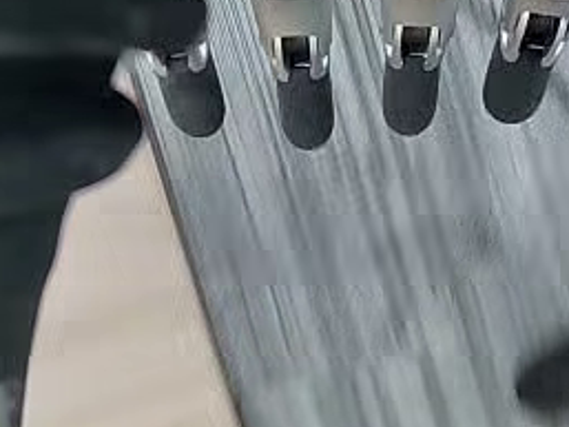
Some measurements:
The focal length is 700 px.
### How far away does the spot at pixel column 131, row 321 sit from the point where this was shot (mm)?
Maybe 550 millimetres.

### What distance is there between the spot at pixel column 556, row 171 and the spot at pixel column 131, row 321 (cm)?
It comes to 38.3 centimetres.

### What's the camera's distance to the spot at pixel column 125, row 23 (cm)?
About 6.4 centimetres from the camera.

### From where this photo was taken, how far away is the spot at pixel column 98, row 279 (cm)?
It's about 53.6 centimetres away.

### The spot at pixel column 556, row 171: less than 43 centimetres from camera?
No

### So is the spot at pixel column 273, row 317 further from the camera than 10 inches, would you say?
Yes

